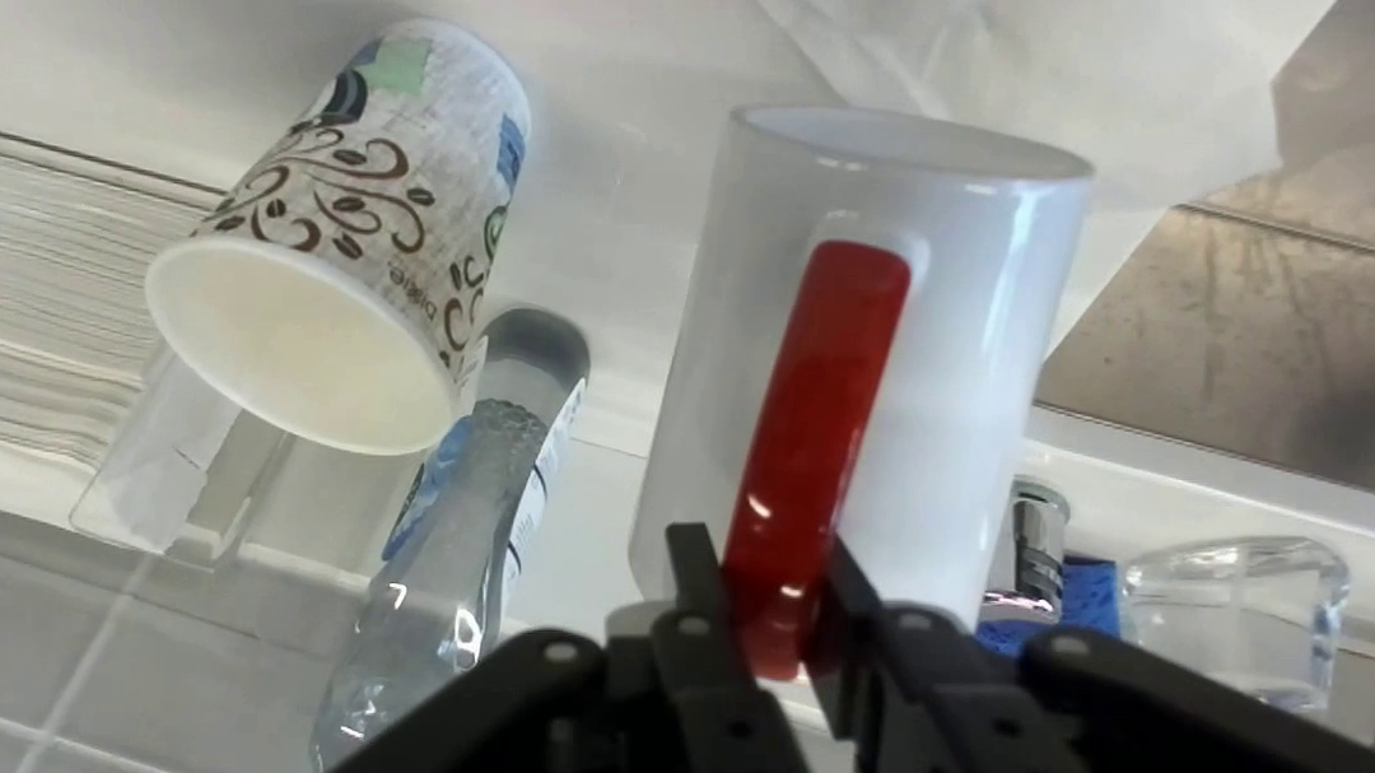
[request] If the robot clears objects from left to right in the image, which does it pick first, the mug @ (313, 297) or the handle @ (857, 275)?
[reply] The mug
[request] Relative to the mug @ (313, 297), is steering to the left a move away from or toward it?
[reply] Toward
